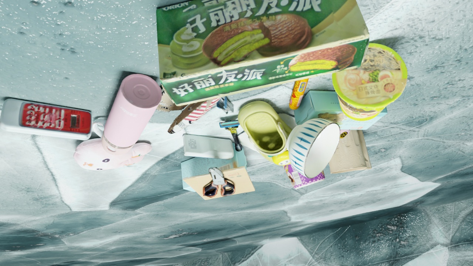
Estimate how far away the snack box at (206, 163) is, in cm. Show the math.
Edges: (182, 181), (245, 157)
Physical span parallel to the image plane: about 17.3 cm
Apparent span = sqrt((245 - 182)^2 + (181 - 157)^2) = 67 px
Focal length: about 340 px
Depth = focal length * physical span / apparent span = 340 * 17.3 / 67 = 87.8 cm
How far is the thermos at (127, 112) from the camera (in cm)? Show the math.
Edges: (146, 75), (116, 152)
Physical span parallel to the image plane: about 14.6 cm
Apparent span = sqrt((146 - 116)^2 + (152 - 75)^2) = 83 px
Depth = focal length * physical span / apparent span = 340 * 14.6 / 83 = 59.8 cm
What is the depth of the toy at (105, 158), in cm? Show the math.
Edges: (75, 151), (150, 151)
Physical span parallel to the image plane: about 16.4 cm
Apparent span = 150 - 75 = 75 px
Depth = focal length * physical span / apparent span = 340 * 16.4 / 75 = 74.3 cm
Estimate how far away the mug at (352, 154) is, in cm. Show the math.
Edges: (350, 130), (350, 171)
Physical span parallel to the image plane: about 10.1 cm
Apparent span = 171 - 130 = 41 px
Depth = focal length * physical span / apparent span = 340 * 10.1 / 41 = 83.8 cm
